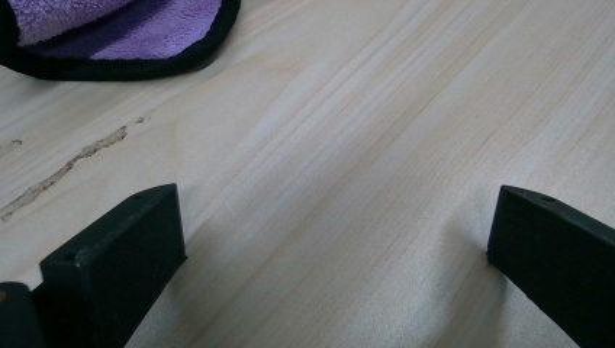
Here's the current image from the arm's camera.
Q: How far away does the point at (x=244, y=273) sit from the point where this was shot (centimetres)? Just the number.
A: 9.6
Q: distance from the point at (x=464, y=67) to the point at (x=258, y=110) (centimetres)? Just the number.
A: 8.9
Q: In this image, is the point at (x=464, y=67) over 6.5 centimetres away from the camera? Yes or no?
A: Yes
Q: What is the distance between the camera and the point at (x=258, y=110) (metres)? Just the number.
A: 0.123
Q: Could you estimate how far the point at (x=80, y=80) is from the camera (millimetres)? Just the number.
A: 130
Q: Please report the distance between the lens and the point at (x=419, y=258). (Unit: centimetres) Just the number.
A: 9.8
